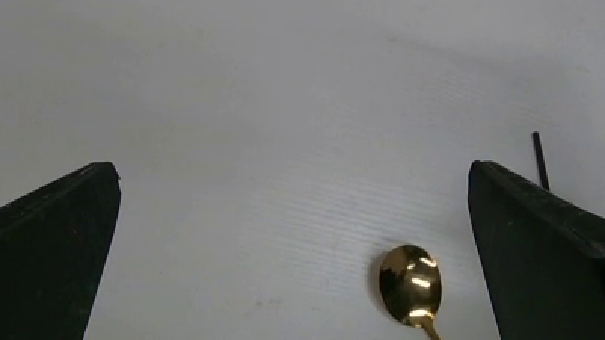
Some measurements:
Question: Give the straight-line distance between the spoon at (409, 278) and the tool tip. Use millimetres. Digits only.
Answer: 205

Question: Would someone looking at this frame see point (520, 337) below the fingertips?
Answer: yes

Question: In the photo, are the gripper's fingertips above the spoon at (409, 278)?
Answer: yes

